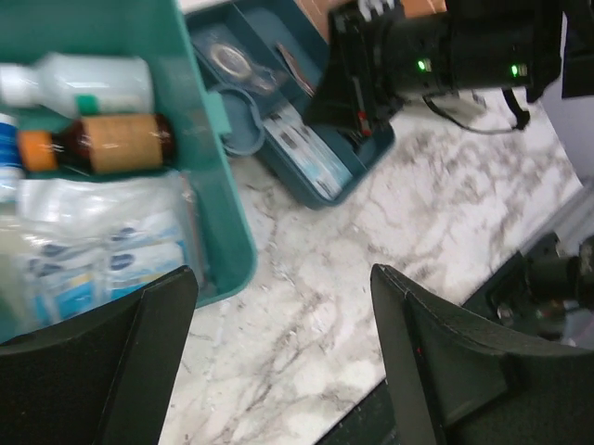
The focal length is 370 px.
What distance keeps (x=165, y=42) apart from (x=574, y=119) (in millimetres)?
706

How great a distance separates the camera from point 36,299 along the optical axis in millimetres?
192

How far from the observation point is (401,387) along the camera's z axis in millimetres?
110

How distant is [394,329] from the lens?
0.379ft

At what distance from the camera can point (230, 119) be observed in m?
0.249

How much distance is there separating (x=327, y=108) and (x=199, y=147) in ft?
0.481

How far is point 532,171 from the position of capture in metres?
0.583

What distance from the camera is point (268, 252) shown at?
0.352m

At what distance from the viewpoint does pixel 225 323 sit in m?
0.322

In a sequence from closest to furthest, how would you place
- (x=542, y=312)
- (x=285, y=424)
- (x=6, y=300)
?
(x=6, y=300), (x=285, y=424), (x=542, y=312)

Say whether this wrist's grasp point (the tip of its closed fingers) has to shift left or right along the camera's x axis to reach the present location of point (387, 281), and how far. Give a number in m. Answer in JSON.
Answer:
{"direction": "right", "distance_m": 0.037}

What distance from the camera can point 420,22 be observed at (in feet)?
0.824

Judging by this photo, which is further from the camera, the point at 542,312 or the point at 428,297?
the point at 542,312

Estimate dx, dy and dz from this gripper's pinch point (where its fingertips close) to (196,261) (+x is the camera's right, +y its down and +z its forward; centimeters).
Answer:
(-6.5, 0.5, 10.3)

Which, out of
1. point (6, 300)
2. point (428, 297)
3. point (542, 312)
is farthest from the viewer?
point (542, 312)

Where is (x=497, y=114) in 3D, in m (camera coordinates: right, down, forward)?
(0.312, -0.179, 0.570)

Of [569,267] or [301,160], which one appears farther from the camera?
[569,267]

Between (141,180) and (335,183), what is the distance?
0.188 meters

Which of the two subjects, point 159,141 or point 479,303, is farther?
point 479,303

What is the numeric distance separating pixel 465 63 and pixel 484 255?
0.328 m

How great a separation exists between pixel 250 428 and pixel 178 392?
0.071m

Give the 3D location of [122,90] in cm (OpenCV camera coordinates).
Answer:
(-13.6, -10.5, 27.6)

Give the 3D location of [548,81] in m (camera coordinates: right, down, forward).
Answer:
(0.155, -0.092, 0.225)

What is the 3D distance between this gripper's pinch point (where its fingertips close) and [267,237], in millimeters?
207

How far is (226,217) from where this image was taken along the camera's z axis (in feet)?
0.748

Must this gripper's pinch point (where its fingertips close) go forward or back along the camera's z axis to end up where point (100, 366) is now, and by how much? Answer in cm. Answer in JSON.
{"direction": "back", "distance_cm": 7.2}

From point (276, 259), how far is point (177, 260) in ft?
0.425
